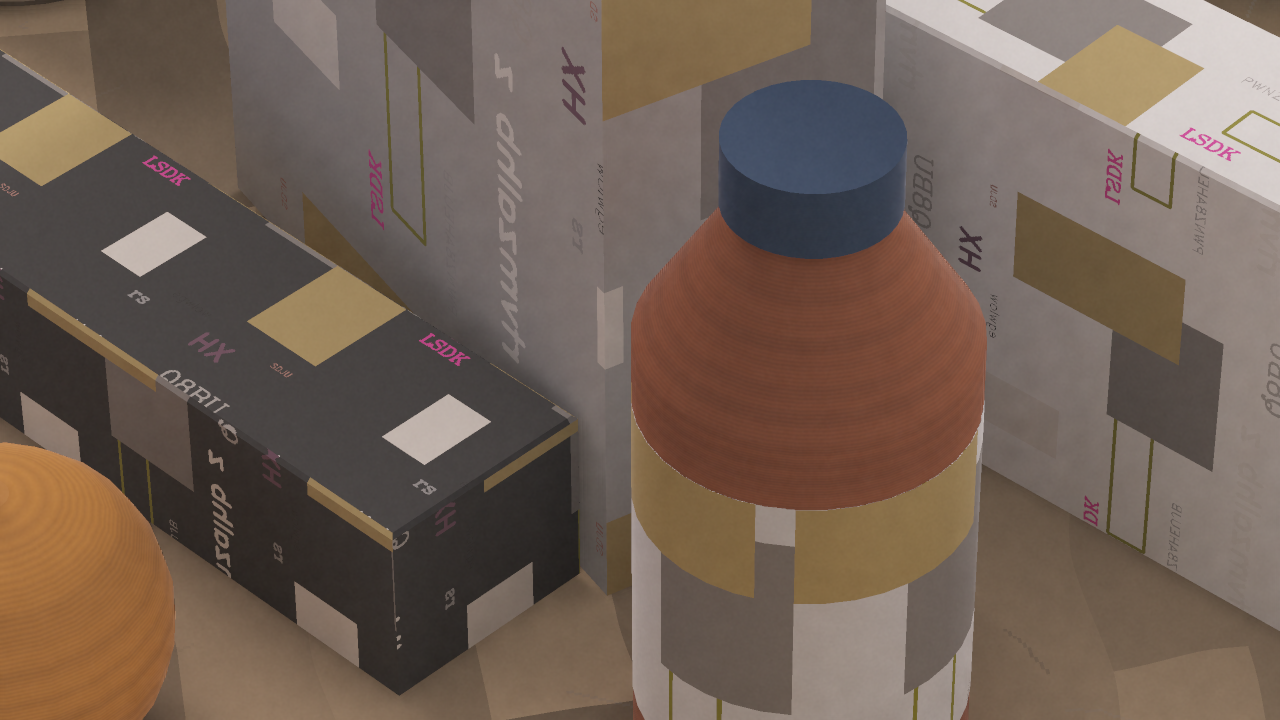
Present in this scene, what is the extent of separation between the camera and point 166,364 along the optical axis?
94.5 cm

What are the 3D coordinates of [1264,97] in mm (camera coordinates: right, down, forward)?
(108, -45, 915)

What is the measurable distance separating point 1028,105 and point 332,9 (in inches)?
5.31

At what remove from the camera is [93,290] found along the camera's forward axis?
37.84 inches

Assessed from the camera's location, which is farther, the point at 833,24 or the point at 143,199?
the point at 143,199

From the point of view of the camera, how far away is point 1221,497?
3.078 ft

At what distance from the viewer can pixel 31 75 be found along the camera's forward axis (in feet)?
3.318

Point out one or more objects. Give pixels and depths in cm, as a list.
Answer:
- bottle [806, 435]: 84.4 cm

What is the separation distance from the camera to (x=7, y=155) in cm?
99.2

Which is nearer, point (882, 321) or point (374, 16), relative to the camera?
point (882, 321)

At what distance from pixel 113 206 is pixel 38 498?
10.3 centimetres

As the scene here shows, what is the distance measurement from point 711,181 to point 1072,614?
10.9 cm

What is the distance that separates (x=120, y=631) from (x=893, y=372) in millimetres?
141

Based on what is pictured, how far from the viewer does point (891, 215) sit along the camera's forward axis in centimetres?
84.1

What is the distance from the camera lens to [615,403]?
925 millimetres

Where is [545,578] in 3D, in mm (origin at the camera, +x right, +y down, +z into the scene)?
(-17, 39, 950)

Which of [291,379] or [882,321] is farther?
[291,379]

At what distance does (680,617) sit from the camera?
2.886 ft
